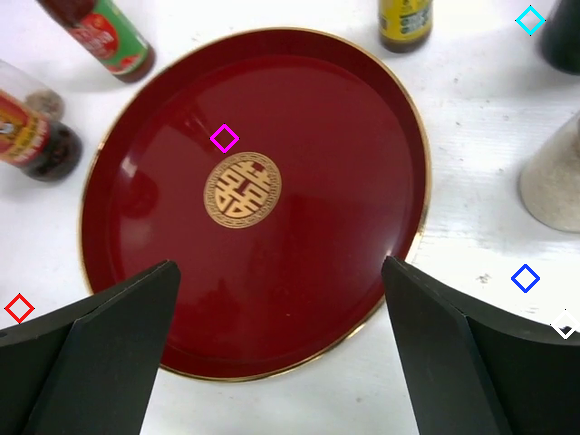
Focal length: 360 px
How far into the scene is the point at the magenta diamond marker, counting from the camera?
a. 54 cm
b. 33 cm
b
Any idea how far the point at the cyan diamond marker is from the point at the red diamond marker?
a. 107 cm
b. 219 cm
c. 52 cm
c
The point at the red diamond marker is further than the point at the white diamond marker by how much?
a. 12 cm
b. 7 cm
a
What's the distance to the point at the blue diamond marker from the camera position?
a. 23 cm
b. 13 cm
a
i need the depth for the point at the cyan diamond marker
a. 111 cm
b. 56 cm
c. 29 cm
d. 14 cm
c
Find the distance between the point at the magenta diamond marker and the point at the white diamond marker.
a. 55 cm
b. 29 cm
b
